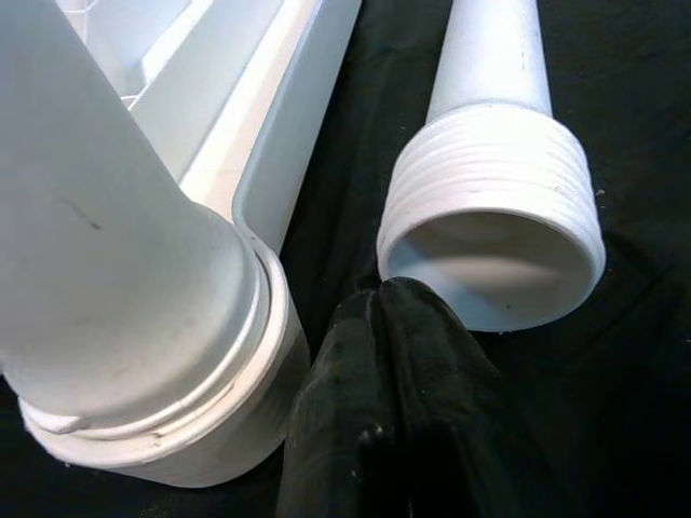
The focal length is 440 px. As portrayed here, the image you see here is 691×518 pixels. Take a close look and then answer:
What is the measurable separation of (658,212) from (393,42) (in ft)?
0.522

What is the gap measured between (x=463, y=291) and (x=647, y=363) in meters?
0.053

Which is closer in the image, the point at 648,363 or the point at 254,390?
the point at 254,390

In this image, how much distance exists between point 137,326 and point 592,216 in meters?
0.091

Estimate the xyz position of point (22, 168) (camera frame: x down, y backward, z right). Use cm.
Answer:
(-1.0, -5.3, -4.0)

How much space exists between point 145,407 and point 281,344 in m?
0.025

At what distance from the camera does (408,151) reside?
12.9cm

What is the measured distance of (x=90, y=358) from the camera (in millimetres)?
68

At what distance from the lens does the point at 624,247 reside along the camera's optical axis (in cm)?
14.0

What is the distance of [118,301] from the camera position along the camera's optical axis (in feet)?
0.216

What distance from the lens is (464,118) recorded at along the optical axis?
0.373 ft

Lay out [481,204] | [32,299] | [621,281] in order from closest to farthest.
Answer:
[32,299] → [481,204] → [621,281]

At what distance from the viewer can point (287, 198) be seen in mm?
154

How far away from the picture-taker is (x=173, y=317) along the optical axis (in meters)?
0.072

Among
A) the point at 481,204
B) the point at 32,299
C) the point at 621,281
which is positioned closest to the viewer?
the point at 32,299

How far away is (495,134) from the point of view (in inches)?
4.02

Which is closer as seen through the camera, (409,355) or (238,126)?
(409,355)

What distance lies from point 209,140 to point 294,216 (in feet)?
0.143

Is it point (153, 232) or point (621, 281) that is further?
point (621, 281)

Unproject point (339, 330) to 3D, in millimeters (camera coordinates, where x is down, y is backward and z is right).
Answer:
(14, -77, -1)

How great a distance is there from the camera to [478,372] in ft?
0.205

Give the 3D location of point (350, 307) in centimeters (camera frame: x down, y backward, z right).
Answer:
(1.0, -8.6, 0.1)

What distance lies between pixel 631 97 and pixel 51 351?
0.743 ft
